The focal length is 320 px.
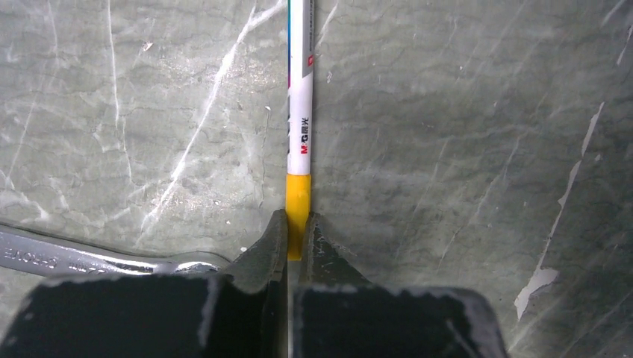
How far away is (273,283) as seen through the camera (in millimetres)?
71

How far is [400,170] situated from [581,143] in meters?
0.09

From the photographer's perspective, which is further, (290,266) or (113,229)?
(113,229)

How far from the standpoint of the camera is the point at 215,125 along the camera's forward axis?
142 mm

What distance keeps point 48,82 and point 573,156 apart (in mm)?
239

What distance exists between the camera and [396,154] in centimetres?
14.8

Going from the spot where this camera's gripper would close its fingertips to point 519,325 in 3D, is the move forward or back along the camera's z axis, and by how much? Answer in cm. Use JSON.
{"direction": "forward", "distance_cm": 2.3}

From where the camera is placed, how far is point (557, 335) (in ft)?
0.57

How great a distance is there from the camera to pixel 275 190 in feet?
0.49

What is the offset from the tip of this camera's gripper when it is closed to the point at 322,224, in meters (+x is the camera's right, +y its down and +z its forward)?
(0.009, 0.003, 0.005)

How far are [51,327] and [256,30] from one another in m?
0.13

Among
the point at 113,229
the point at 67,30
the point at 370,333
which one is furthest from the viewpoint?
the point at 113,229

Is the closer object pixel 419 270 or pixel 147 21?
pixel 147 21

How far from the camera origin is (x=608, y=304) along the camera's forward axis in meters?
0.17

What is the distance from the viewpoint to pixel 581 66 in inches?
5.57

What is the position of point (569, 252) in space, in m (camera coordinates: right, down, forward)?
(0.130, 0.037, 0.163)

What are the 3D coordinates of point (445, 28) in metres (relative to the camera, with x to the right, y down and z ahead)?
(0.055, -0.065, 0.136)

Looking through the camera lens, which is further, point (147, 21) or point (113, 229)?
point (113, 229)

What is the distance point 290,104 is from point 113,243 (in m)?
0.11

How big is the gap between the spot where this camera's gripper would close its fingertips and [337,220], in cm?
1.8

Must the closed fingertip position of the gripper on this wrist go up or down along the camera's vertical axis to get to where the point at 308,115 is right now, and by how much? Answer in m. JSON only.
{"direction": "up", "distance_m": 0.044}

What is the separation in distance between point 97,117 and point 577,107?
21.5 cm

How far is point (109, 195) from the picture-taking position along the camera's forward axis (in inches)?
5.82

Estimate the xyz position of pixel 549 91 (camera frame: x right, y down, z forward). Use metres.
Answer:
(0.105, -0.040, 0.144)

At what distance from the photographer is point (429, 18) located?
135 millimetres

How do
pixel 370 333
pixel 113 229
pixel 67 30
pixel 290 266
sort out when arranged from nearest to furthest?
pixel 370 333 < pixel 290 266 < pixel 67 30 < pixel 113 229

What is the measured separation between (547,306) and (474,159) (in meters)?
0.09
